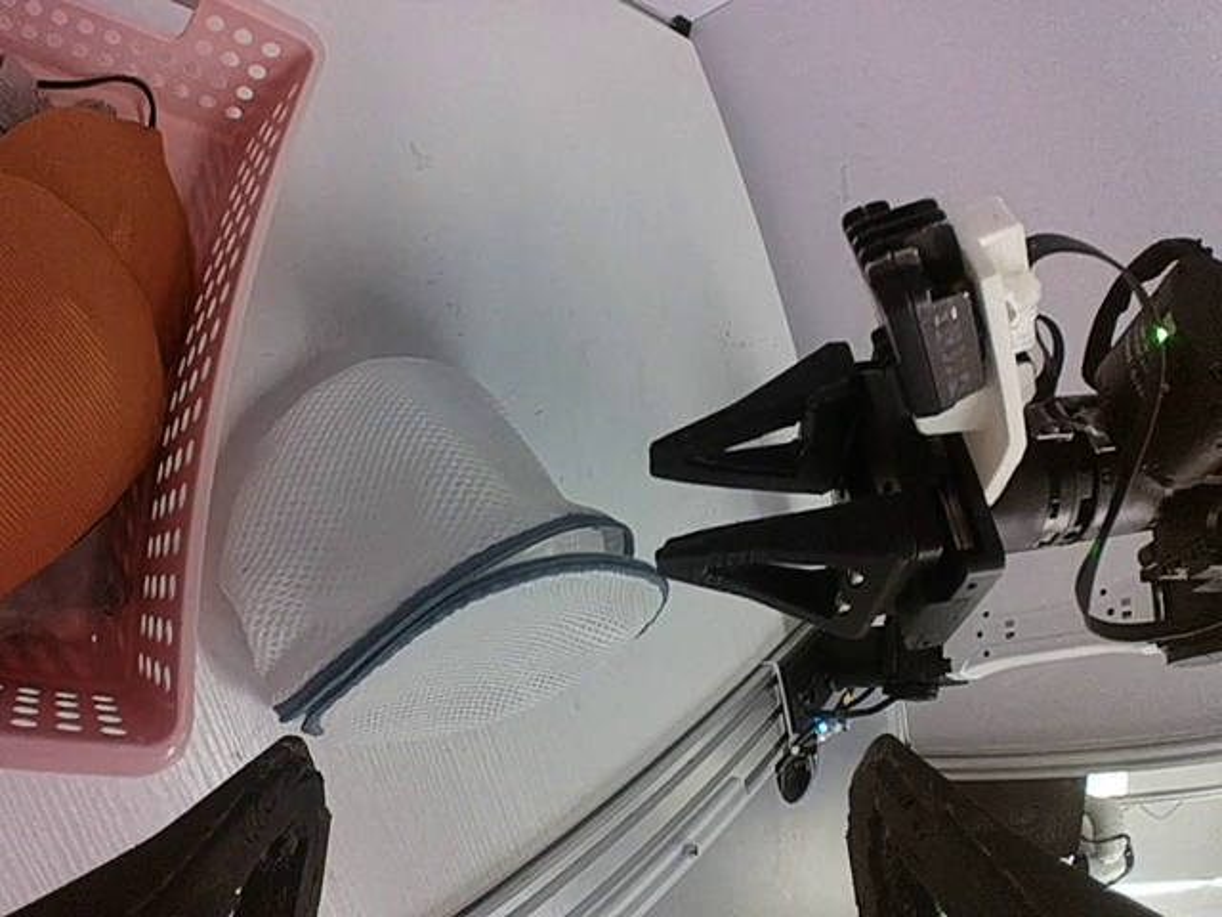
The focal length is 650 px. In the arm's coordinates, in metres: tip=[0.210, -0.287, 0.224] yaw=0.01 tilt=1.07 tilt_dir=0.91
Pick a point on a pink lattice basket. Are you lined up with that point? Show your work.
Pink lattice basket: pixel (100, 702)
Where the gripper would land if lowered vertically: (207, 681)
Gap right in the picture: about -0.051 m
Gap up in the picture: about -0.009 m
Picture right, in the arm's axes = (cos(yaw), sin(yaw)) = (cos(0.01), sin(0.01)) = (1.000, 0.010)
Picture up, in the arm's axes = (-sin(yaw), cos(yaw)) = (-0.010, 1.000)
Move = gap right * picture right + gap up * picture up = -0.051 * (1.000, 0.010) + (-0.009) * (-0.010, 1.000) = (-0.051, -0.010) m
Goal = tip + move = (0.210, -0.287) + (-0.051, -0.010) = (0.159, -0.297) m
Distance to move = sqrt((-0.051)^2 + (-0.010)^2) = 0.052 m
Lined up (within 0.02 m)? 0.052 >= 0.02, so no
